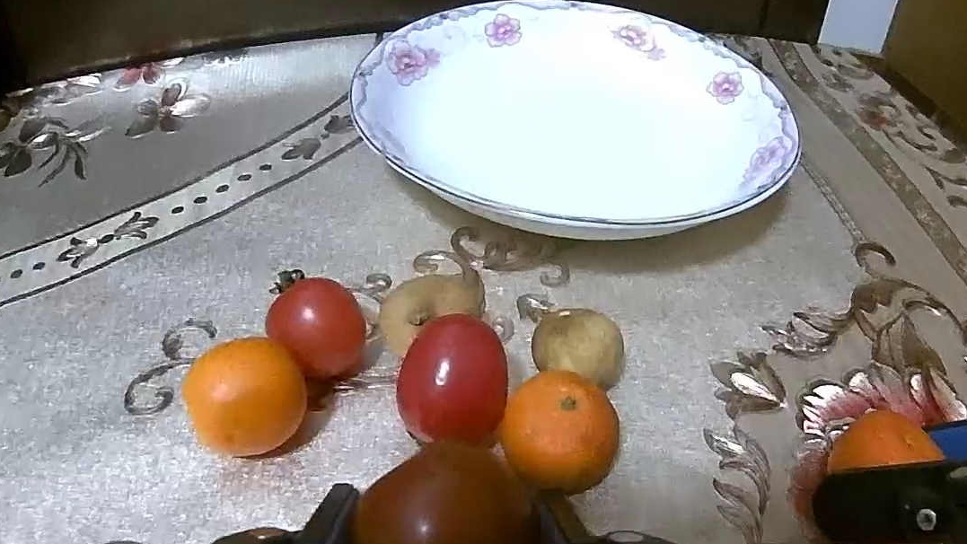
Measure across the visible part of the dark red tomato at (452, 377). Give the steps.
Actual size ≈ 2.8 cm
Endpoints: (398, 375), (508, 381)
Apparent size = √((508 - 398)² + (381 - 375)²) = 110 px
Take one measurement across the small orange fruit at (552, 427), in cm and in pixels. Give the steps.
Actual size ≈ 3.1 cm
Endpoints: (504, 411), (617, 449)
Apparent size = √((617 - 504)² + (449 - 411)²) = 119 px
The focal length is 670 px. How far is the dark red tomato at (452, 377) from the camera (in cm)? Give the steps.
Depth = focal length × actual size / apparent size = 670 × 2.8 / 110 = 17.1 cm
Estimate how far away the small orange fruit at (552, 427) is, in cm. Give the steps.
Depth = focal length × actual size / apparent size = 670 × 3.1 / 119 = 17.5 cm
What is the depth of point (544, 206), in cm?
24.0
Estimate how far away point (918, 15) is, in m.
0.667
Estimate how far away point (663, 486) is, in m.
0.175
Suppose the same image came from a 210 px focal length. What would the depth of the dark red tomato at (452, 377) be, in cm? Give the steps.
Depth = focal length × actual size / apparent size = 210 × 2.8 / 110 = 5.3 cm
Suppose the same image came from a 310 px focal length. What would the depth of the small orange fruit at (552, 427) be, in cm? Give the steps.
Depth = focal length × actual size / apparent size = 310 × 3.1 / 119 = 8.1 cm
